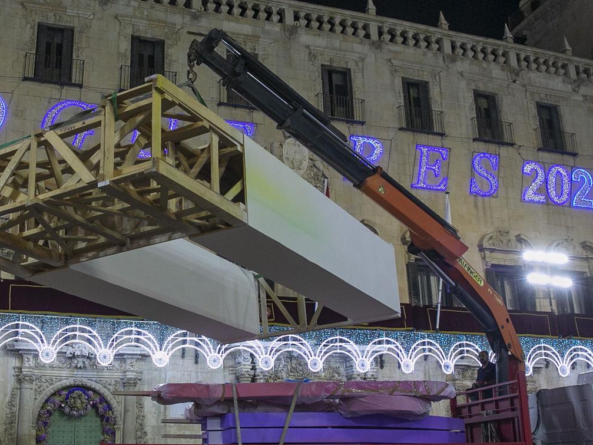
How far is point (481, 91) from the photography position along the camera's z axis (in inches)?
1197

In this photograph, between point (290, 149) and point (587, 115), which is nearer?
point (290, 149)

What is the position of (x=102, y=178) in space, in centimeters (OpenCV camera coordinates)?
(-207, -46, 810)

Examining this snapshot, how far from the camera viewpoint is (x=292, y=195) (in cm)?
998

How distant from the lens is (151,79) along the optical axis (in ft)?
26.6

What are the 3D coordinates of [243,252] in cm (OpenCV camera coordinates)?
(-67, 37, 969)

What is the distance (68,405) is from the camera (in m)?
21.3

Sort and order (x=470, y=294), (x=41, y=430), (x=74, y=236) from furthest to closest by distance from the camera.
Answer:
(x=41, y=430) > (x=470, y=294) > (x=74, y=236)

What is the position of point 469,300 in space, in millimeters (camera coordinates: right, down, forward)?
(3308, 1491, 15364)

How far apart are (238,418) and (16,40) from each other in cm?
1728

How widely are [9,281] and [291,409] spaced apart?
458 inches

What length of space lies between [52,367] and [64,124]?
46.2 ft

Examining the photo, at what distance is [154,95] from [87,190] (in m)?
1.28

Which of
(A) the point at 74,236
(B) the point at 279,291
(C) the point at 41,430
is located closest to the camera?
(A) the point at 74,236

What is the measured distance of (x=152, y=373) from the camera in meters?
22.6

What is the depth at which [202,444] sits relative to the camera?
1103 centimetres

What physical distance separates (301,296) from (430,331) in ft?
42.9

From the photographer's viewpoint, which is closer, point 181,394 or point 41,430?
point 181,394

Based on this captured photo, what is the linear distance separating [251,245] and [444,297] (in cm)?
1884

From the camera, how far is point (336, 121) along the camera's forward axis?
88.9 ft

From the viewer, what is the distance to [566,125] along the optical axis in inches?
1228

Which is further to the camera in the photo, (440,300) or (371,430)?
(440,300)

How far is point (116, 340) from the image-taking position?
2082cm
